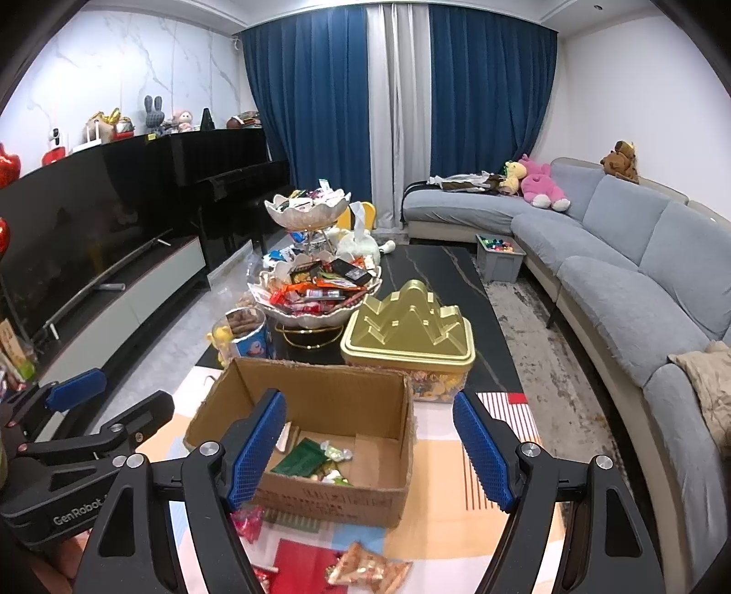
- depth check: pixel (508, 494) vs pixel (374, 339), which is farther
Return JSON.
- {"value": "pixel (374, 339)"}
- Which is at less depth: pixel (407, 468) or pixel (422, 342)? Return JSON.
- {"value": "pixel (407, 468)"}
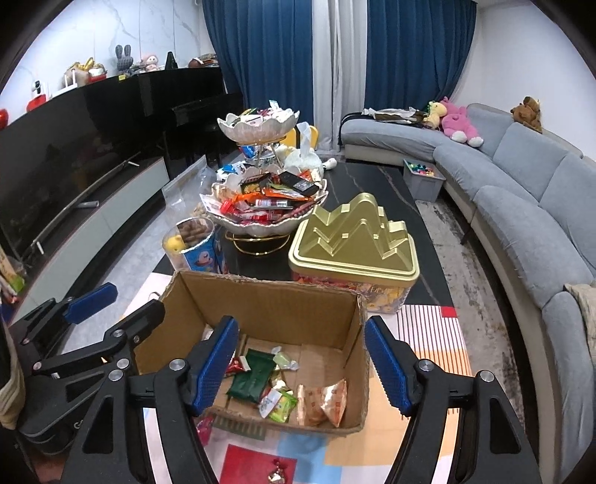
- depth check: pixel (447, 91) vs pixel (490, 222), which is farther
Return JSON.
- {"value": "pixel (447, 91)"}
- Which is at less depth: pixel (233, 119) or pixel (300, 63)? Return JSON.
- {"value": "pixel (233, 119)"}
